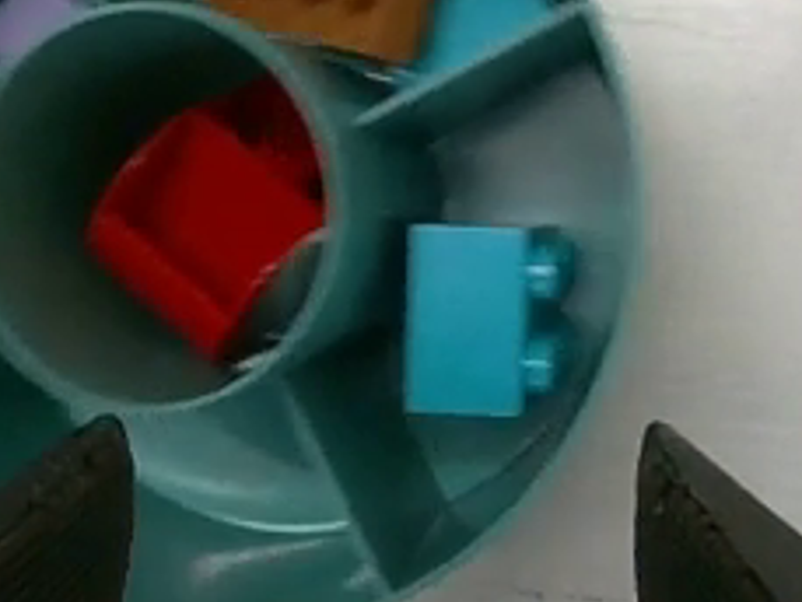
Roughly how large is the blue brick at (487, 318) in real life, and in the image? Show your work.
Real size ≈ 3.1 cm
Edges: (484, 413), (491, 228)
Size in pixels = sqrt((491 - 484)^2 + (413 - 228)^2) = 185 px
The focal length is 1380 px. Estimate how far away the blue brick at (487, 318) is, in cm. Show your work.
Distance = focal length * real size / size in pixels = 1380 * 3.1 / 185 = 23.1 cm
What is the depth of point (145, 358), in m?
0.236
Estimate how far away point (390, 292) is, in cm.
25.0
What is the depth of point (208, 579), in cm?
26.3
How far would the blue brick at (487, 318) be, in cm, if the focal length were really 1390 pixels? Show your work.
Distance = focal length * real size / size in pixels = 1390 * 3.1 / 185 = 23.3 cm
